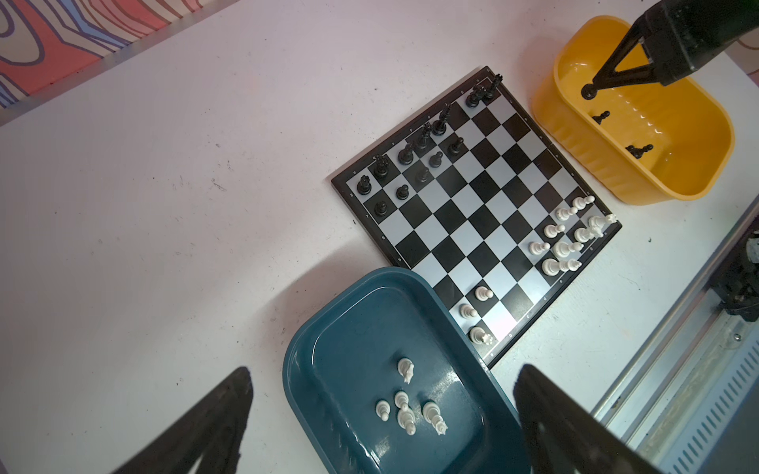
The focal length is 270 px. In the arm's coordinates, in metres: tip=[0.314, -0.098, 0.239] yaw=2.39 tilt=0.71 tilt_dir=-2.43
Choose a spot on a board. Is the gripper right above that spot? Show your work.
Board: pixel (459, 231)
Spot straight below the gripper: (360, 327)
Gap right in the picture: about 0.125 m
Gap up in the picture: about 0.108 m
Picture right, in the arm's axes = (cos(yaw), sin(yaw)) = (cos(2.39), sin(2.39)) = (-0.731, 0.683)
Picture up, in the arm's axes = (-sin(yaw), cos(yaw)) = (-0.683, -0.731)
Move = gap right * picture right + gap up * picture up = 0.125 * (-0.731, 0.683) + 0.108 * (-0.683, -0.731) = (-0.165, 0.006) m
New position = tip + move = (0.314, -0.098) + (-0.165, 0.006) = (0.149, -0.092) m
Distance to move = sqrt((-0.165)^2 + 0.006^2) = 0.165 m
Lined up (within 0.02 m)? 0.165 >= 0.02, so no
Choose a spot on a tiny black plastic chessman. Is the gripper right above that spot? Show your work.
Tiny black plastic chessman: pixel (438, 127)
Spot straight below the gripper: (360, 327)
Gap right in the picture: about 0.099 m
Gap up in the picture: about 0.235 m
Picture right, in the arm's axes = (cos(yaw), sin(yaw)) = (cos(2.39), sin(2.39)) = (-0.731, 0.683)
Picture up, in the arm's axes = (-sin(yaw), cos(yaw)) = (-0.683, -0.731)
Move = gap right * picture right + gap up * picture up = 0.099 * (-0.731, 0.683) + 0.235 * (-0.683, -0.731) = (-0.233, -0.104) m
New position = tip + move = (0.314, -0.098) + (-0.233, -0.104) = (0.081, -0.202) m
Distance to move = sqrt((-0.233)^2 + (-0.104)^2) = 0.255 m
Lined up (within 0.02 m)? 0.255 >= 0.02, so no
